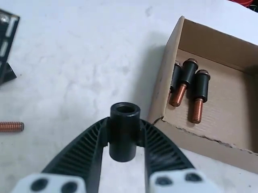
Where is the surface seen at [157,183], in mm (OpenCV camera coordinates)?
(10, 35, 74)

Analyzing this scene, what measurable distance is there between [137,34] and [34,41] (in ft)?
0.454

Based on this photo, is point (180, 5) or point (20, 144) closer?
point (20, 144)

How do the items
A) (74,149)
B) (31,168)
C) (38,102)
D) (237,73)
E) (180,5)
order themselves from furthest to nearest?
(180,5) > (237,73) > (38,102) > (31,168) > (74,149)

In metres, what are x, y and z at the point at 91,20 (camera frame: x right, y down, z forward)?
(-0.062, -0.112, 0.267)

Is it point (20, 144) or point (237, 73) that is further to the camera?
point (237, 73)

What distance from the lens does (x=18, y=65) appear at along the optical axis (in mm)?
209

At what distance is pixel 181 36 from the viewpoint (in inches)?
9.80

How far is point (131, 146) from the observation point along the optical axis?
5.00 inches

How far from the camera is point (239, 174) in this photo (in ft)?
0.632

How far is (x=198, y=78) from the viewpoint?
0.748ft

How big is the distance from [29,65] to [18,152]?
0.100m

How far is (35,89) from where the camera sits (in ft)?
0.650

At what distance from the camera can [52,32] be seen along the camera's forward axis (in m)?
0.243

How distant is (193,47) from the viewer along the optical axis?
25.7 cm

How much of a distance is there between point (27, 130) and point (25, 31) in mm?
136

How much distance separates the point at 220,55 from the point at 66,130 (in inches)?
8.81
